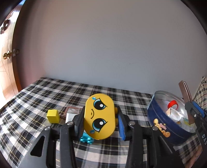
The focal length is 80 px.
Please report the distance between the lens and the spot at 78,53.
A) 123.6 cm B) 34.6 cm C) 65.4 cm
B) 34.6 cm
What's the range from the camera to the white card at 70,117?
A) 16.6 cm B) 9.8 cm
A) 16.6 cm
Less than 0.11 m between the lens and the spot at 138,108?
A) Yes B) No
B) No
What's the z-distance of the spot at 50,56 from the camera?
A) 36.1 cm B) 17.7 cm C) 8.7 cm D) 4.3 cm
A) 36.1 cm
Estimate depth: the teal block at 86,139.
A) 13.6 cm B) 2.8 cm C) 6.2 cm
A) 13.6 cm
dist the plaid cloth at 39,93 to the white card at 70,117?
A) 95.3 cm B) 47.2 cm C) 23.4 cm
C) 23.4 cm
